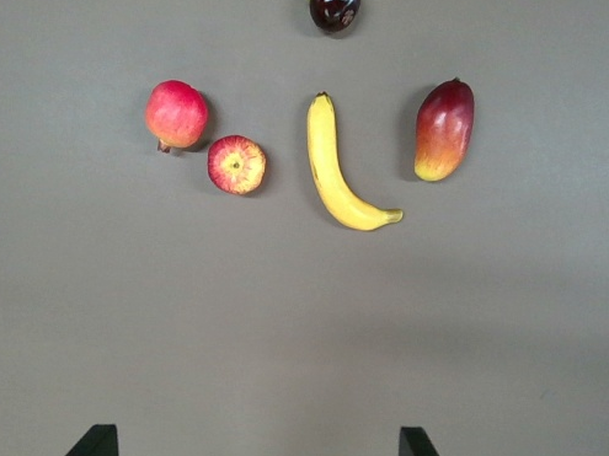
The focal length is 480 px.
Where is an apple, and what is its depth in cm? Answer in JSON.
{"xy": [238, 165], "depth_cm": 58.3}
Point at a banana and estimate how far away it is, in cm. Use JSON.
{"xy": [336, 169], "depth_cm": 60.5}
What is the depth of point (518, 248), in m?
0.647
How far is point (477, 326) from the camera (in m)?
0.671
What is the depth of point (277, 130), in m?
0.634
